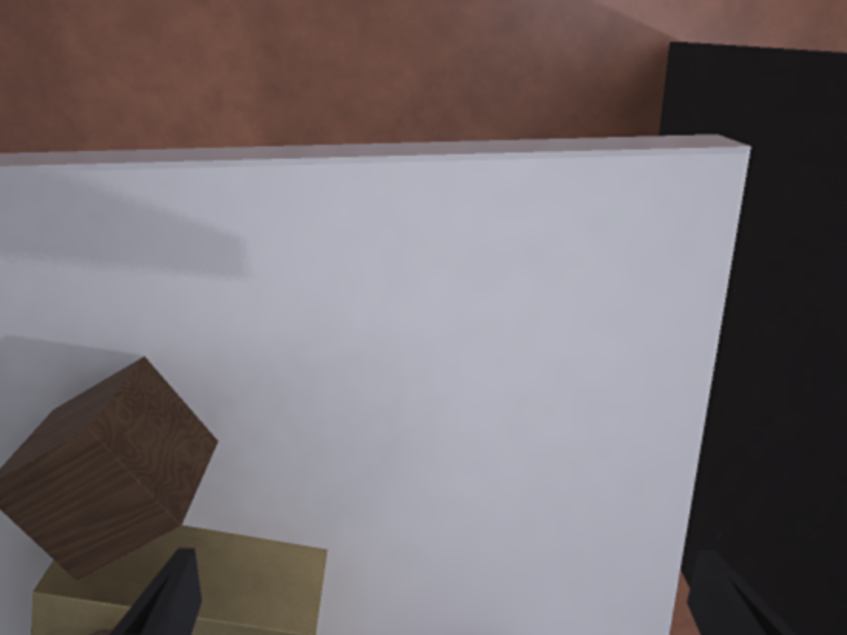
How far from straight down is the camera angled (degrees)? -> 26°
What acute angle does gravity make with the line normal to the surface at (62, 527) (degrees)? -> 0°
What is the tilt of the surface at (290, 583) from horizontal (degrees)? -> 90°
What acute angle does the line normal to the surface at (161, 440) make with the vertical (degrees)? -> 90°
